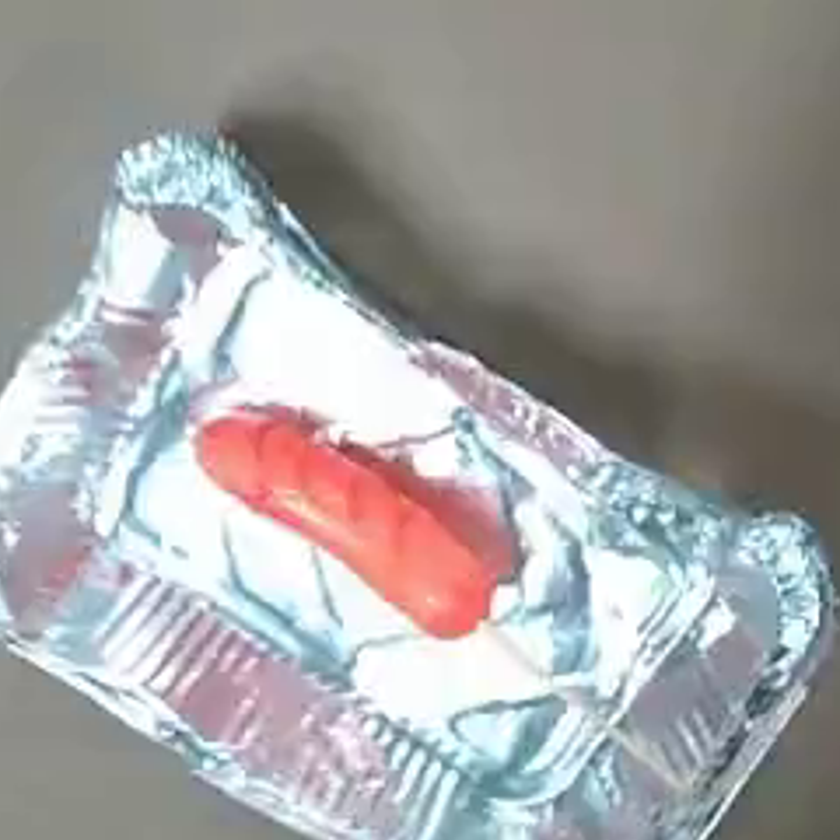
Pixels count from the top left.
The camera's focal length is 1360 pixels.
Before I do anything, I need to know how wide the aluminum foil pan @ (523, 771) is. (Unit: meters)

0.143

